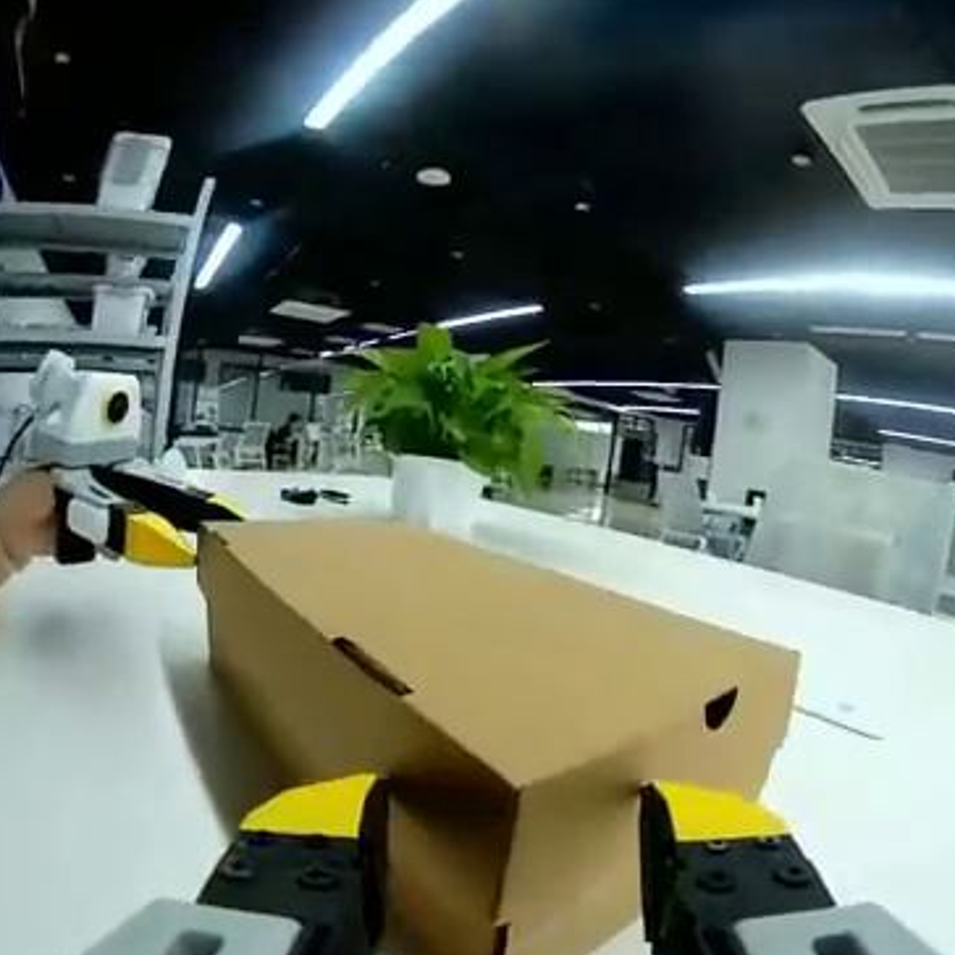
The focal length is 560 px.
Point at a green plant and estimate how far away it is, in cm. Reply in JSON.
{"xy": [434, 397], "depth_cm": 79.9}
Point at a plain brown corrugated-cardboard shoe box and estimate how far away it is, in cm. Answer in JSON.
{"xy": [515, 696], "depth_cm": 13.2}
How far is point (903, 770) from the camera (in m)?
0.256
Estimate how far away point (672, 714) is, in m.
0.128
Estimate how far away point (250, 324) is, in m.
5.088
